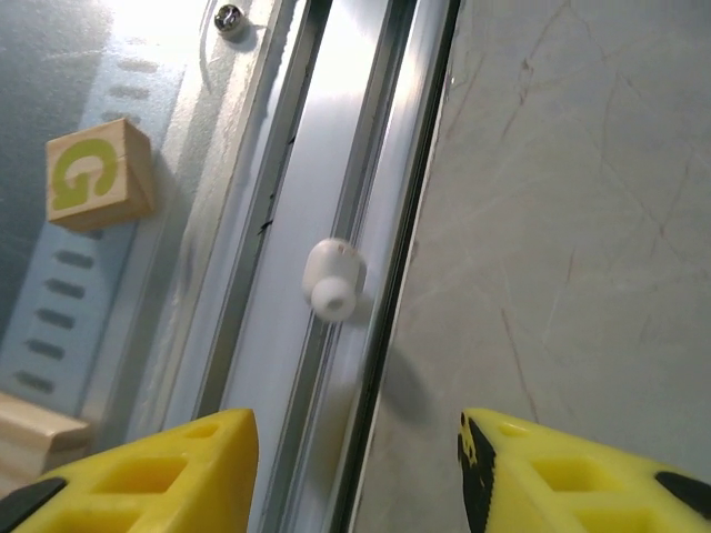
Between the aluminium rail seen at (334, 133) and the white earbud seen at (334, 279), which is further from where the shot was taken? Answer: aluminium rail
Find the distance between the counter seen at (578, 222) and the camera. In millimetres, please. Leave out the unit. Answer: 120
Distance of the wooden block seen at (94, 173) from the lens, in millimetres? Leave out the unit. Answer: 138
